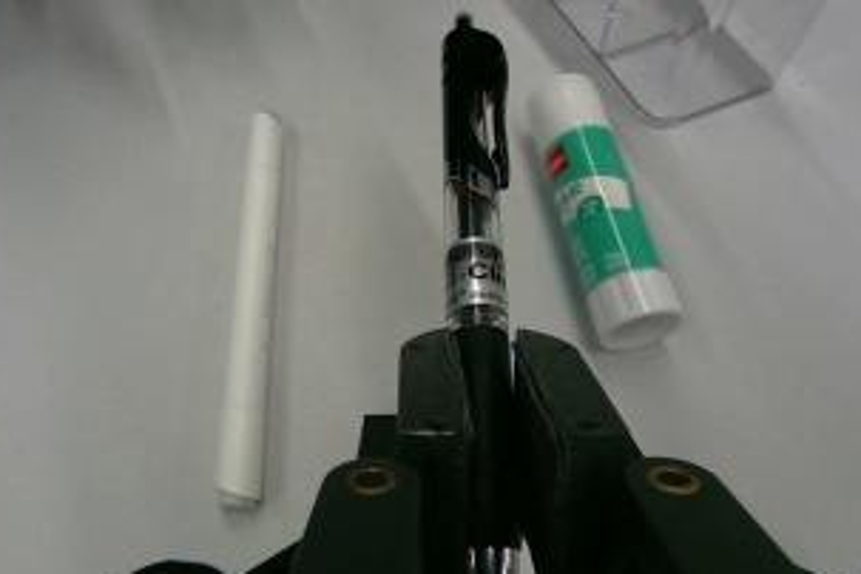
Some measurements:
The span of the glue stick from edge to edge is 24 millimeters.
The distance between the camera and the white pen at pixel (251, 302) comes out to 192 millimeters.
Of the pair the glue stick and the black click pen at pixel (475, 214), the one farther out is the glue stick.
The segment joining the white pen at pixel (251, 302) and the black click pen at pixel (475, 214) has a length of 105 millimeters.
